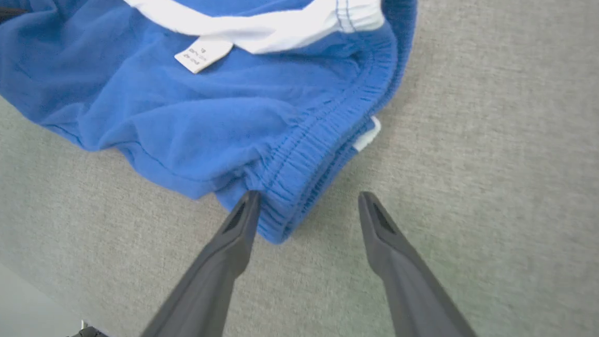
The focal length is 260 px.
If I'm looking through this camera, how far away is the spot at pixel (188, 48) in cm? 14.5 centimetres
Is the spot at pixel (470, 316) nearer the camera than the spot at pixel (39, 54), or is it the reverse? the spot at pixel (470, 316)
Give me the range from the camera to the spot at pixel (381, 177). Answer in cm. 12.9 centimetres
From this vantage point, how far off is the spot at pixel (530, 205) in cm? 11.1 centimetres
